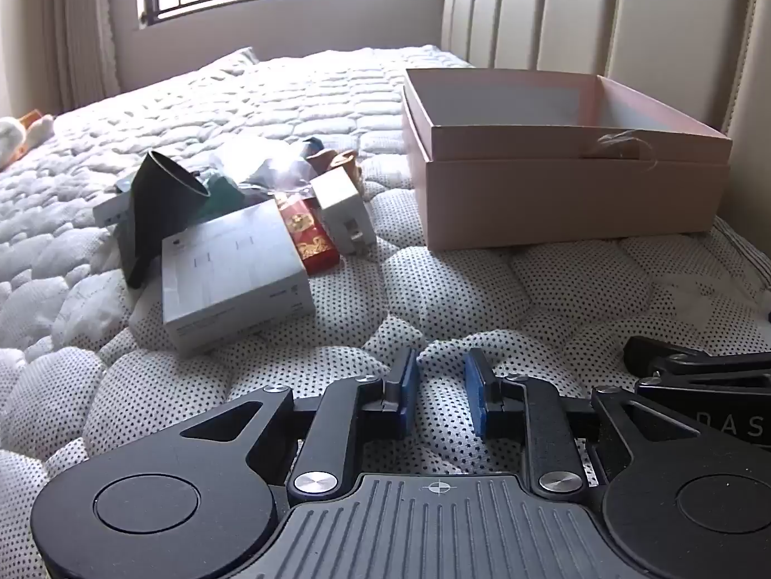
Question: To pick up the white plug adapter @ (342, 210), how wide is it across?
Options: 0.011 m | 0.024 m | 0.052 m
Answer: 0.024 m

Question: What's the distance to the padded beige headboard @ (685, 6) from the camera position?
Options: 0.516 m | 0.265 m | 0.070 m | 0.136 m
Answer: 0.265 m

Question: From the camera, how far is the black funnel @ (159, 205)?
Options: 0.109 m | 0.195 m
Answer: 0.195 m

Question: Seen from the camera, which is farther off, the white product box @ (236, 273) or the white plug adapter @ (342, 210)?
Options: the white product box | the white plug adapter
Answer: the white plug adapter

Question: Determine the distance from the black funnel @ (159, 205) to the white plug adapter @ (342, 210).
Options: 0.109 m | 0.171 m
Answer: 0.109 m

